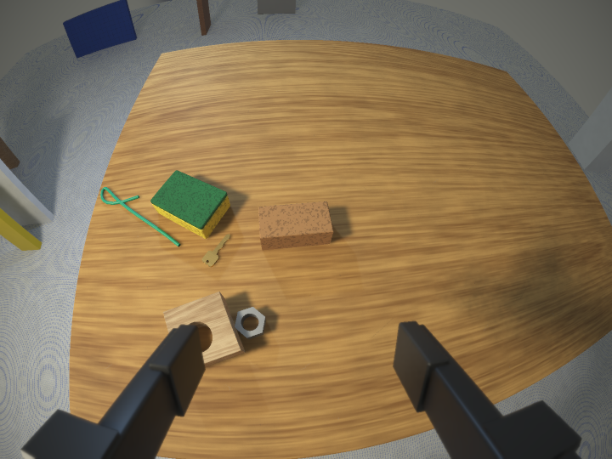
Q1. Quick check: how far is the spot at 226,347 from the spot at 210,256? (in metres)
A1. 0.126

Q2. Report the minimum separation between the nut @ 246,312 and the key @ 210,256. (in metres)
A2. 0.073

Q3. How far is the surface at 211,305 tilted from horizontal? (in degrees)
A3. 0

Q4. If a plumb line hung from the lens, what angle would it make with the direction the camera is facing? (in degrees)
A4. 29

